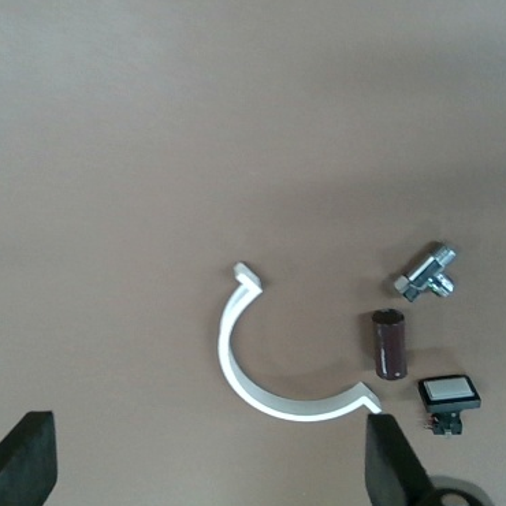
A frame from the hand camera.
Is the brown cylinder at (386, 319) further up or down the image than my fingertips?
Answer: Up.
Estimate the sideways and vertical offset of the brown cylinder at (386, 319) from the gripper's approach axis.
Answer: Right: 140 mm and down: 34 mm.
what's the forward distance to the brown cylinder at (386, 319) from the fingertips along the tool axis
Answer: 316 mm.
